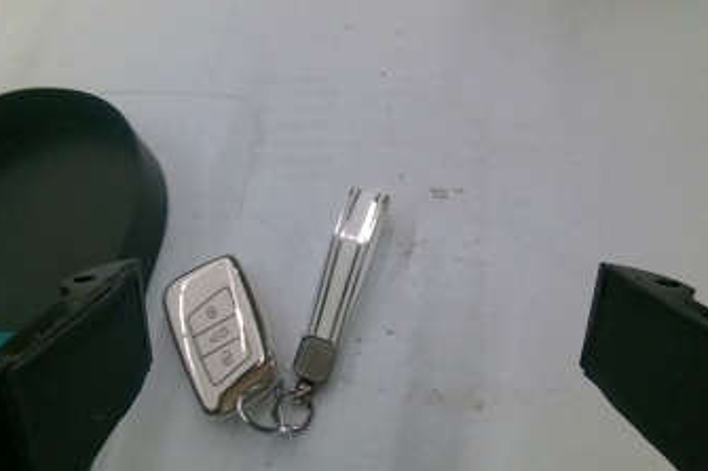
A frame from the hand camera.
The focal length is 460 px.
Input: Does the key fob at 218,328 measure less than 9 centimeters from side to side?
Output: yes
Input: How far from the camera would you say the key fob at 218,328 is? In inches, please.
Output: I'd estimate 8 inches.
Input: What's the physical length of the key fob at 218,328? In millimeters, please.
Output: Probably 63 millimeters.
